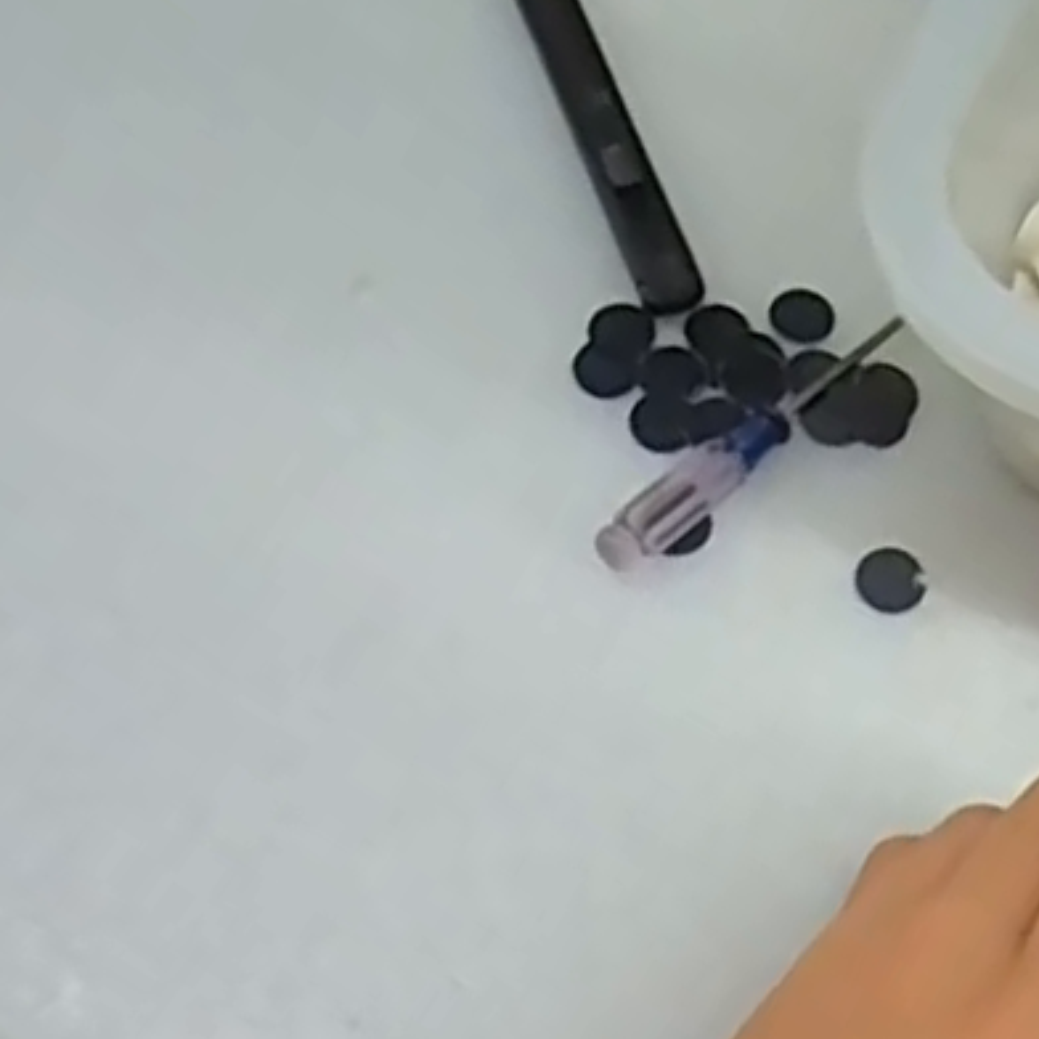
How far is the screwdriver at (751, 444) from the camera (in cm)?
34.6
